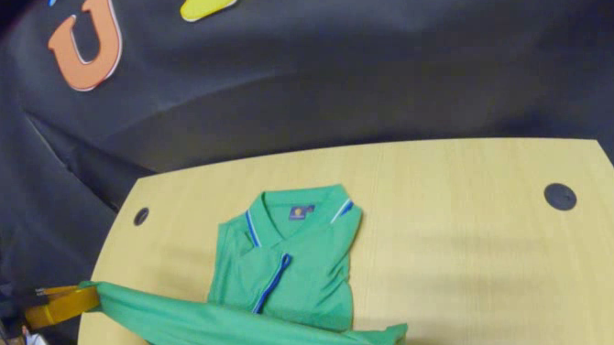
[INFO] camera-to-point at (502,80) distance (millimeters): 357
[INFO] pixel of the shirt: (290,270)
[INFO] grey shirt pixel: Can't see any grey shirt
